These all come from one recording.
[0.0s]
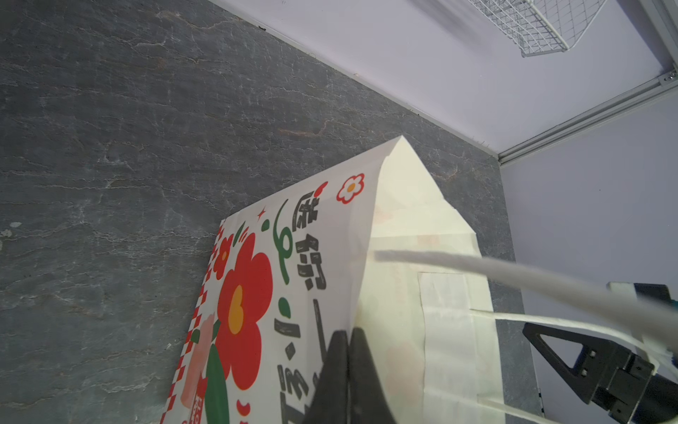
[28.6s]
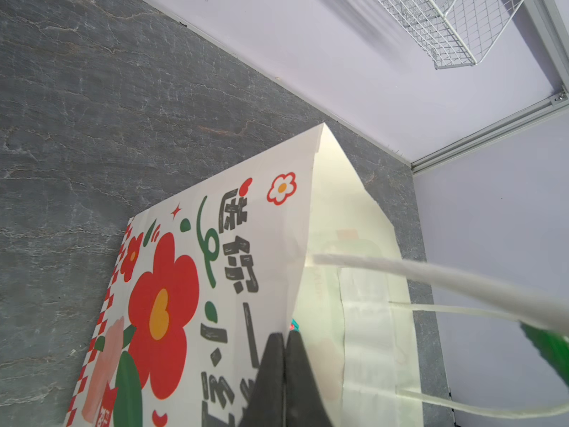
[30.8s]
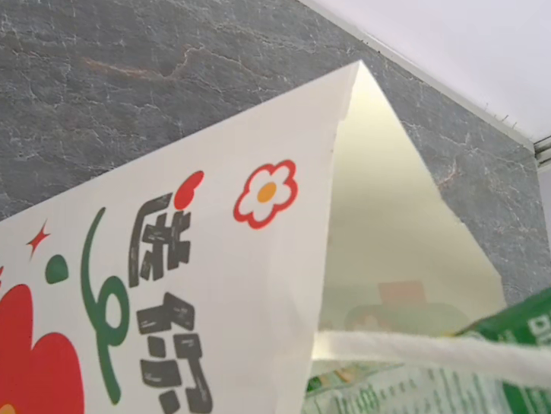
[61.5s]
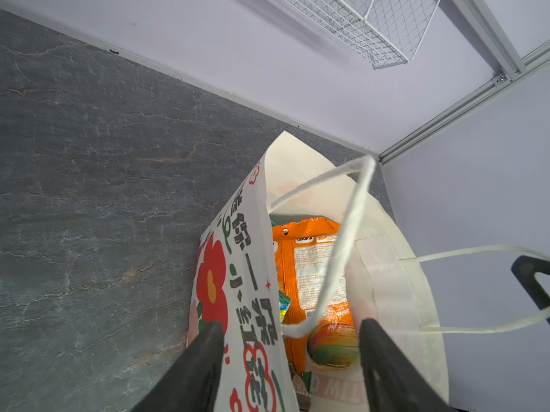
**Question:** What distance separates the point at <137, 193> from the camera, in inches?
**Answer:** That's 14.3 inches.

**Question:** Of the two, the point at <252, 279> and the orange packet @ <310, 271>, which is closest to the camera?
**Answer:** The point at <252, 279> is the nearer one.

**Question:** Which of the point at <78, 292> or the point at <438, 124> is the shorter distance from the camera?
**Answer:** The point at <78, 292>, by the look of it.

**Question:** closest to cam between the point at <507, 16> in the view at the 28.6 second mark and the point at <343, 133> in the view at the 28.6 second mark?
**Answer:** The point at <507, 16> in the view at the 28.6 second mark sits closer.

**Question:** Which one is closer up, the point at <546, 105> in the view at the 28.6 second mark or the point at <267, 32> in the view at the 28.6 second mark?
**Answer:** The point at <267, 32> in the view at the 28.6 second mark.

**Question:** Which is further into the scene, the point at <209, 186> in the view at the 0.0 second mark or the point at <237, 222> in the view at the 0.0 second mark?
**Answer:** The point at <209, 186> in the view at the 0.0 second mark is further.

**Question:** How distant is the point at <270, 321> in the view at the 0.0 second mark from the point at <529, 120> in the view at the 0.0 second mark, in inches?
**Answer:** Roughly 33.9 inches in a straight line.

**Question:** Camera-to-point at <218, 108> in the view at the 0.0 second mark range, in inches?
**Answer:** I'd say 14.8 inches.

